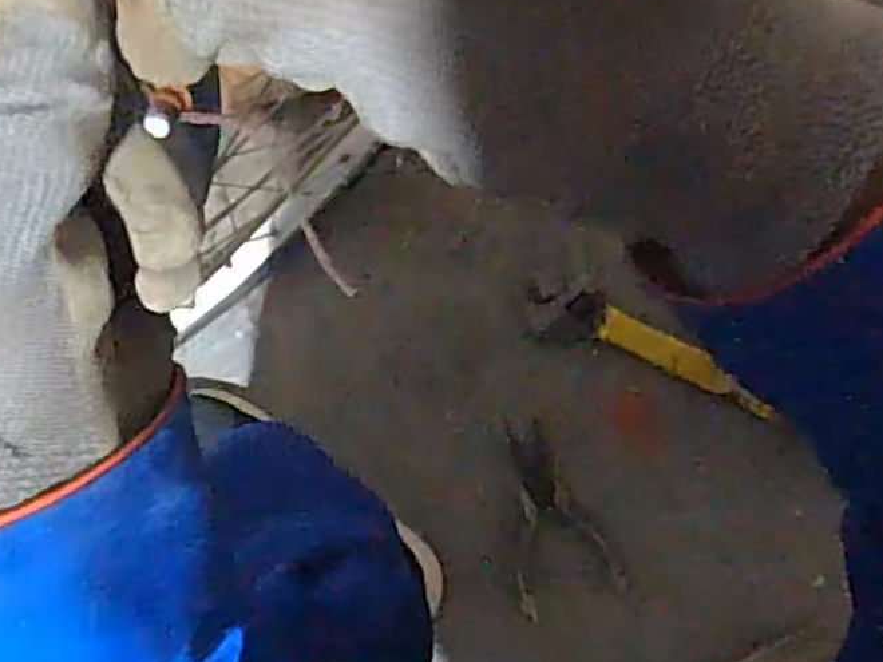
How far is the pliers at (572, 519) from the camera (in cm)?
77.8
